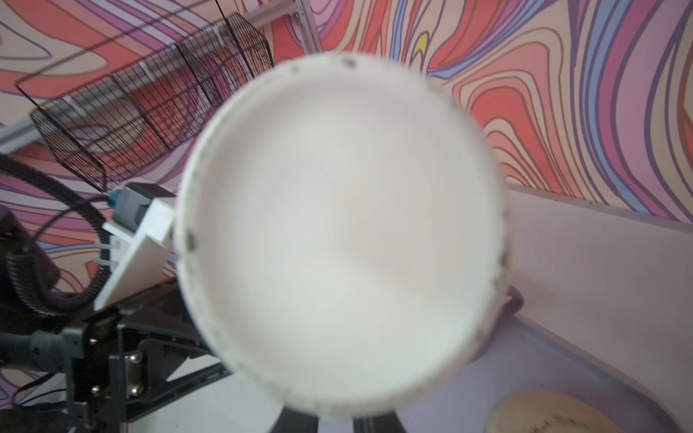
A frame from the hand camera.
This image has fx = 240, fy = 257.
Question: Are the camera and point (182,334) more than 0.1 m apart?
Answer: yes

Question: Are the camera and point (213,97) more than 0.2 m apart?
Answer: yes

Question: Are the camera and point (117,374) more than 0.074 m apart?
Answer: yes

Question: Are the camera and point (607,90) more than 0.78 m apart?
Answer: no

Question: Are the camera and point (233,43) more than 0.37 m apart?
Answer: yes

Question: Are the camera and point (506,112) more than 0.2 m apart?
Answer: yes

